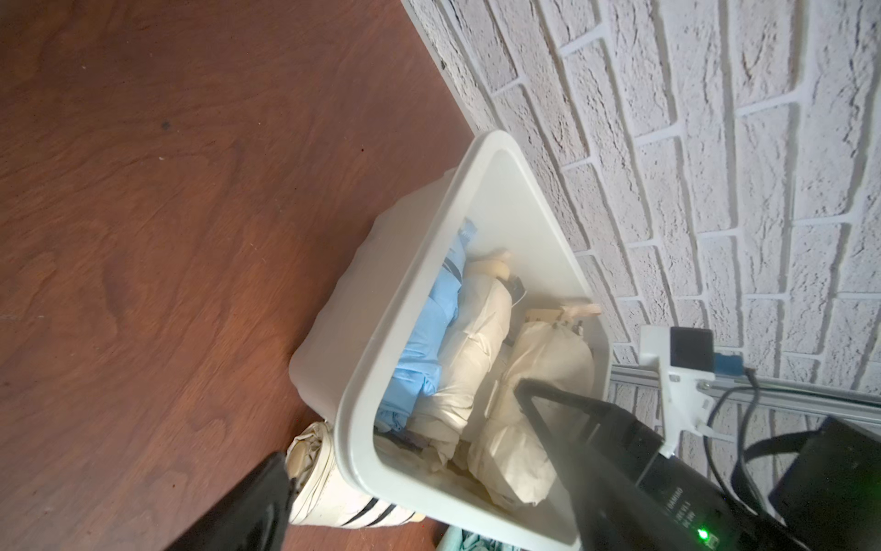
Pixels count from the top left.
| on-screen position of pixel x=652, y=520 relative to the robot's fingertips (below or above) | below |
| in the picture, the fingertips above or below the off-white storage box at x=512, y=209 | below |
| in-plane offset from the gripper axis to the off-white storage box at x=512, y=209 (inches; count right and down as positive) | (2.5, -1.0) |
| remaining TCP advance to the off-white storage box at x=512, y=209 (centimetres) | 19.0 |
